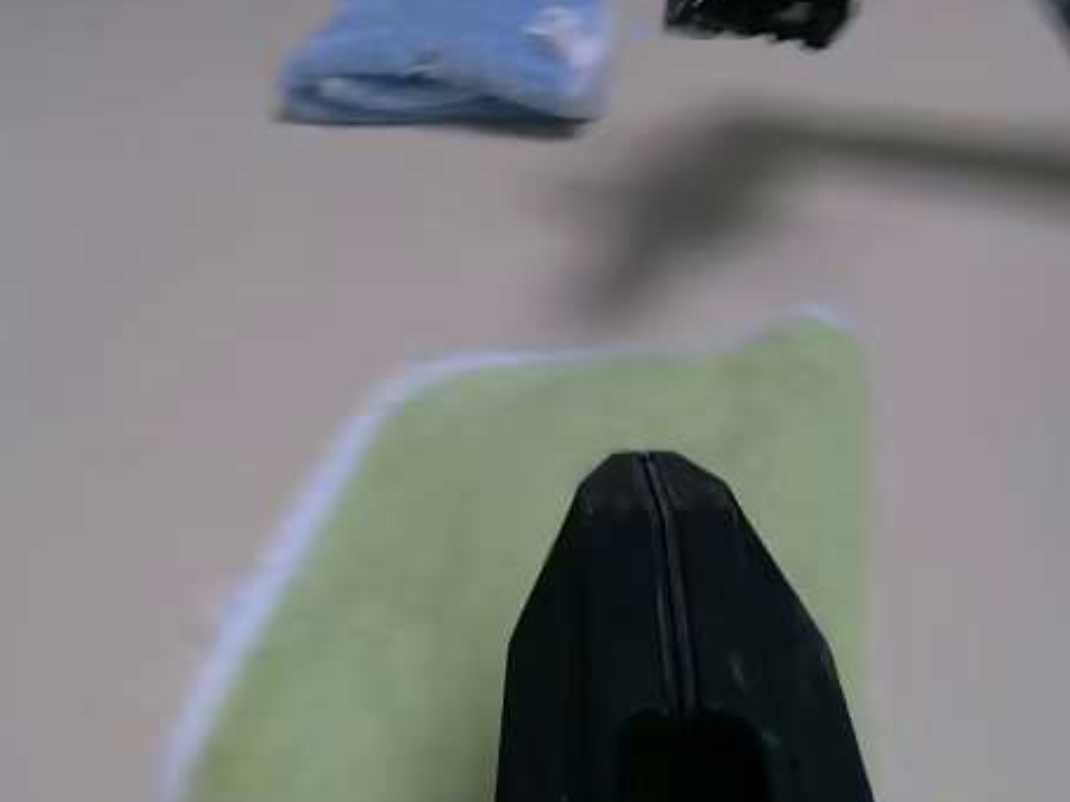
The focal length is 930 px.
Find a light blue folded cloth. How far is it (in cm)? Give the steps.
Position in the image: (450, 45)
Edges: (304, 44), (609, 54)
Size in pixels = sqrt((609 - 304)^2 + (54 - 44)^2) = 305 px
Actual size ≈ 12.5 cm
Distance from the camera = focal length * actual size / size in pixels = 930 * 12.5 / 305 = 38.1 cm
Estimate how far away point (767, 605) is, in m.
0.089
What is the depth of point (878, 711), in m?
0.195
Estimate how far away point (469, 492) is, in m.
0.229
